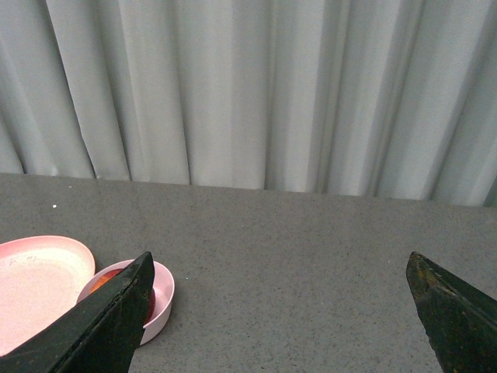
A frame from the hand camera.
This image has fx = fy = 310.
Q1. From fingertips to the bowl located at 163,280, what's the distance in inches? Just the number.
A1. 15

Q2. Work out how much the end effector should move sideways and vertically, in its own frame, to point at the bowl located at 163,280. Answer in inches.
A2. left 5; down 10

